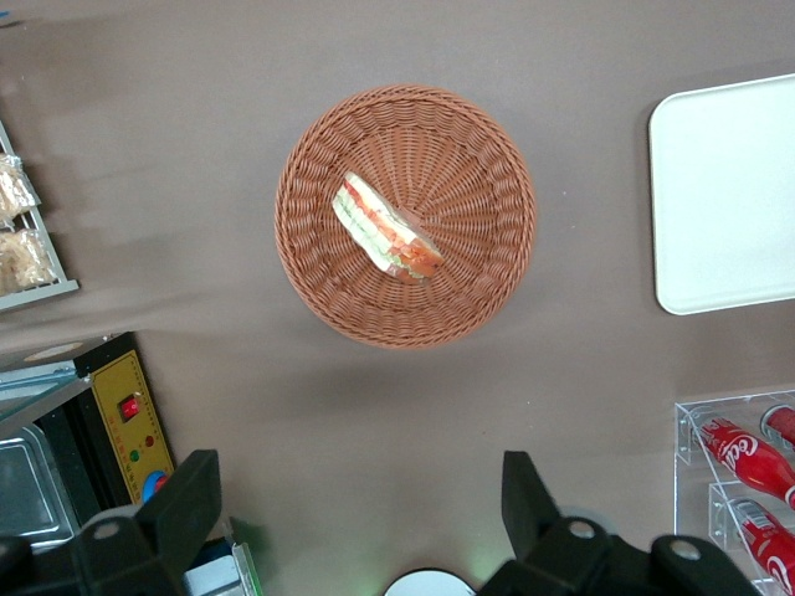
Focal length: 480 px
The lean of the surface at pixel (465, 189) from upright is 87 deg.
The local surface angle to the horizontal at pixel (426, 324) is 52 deg.
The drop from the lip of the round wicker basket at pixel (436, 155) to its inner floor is 0.044 m.
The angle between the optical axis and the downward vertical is 12 deg.
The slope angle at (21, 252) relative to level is 12 deg.
